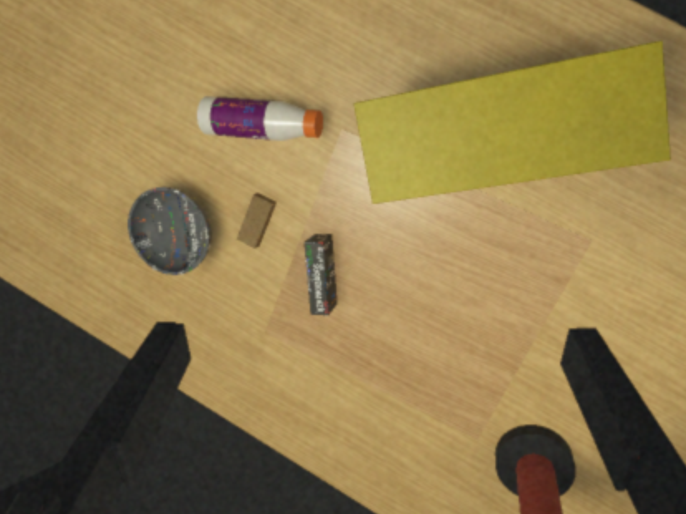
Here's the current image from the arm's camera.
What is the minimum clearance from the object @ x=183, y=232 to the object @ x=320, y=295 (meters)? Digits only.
0.120
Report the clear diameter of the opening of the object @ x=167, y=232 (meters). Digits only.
0.101
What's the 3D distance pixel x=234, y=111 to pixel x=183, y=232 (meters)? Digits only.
0.181
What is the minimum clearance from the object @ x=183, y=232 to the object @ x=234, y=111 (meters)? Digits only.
0.075
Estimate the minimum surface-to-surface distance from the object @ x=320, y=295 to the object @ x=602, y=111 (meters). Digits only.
0.110
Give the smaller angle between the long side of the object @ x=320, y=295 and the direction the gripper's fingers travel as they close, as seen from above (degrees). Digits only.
86
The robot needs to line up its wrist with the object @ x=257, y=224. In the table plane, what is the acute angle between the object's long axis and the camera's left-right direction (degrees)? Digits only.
67
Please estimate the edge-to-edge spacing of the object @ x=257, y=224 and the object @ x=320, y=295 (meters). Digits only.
0.057
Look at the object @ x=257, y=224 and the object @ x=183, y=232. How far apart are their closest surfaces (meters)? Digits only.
0.029
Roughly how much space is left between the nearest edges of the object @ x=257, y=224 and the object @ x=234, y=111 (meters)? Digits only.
0.066
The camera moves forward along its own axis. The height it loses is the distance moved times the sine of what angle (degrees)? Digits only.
67
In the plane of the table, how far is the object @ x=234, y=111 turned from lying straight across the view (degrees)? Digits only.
3
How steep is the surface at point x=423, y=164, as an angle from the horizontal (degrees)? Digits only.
0
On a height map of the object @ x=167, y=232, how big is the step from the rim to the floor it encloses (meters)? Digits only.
0.025
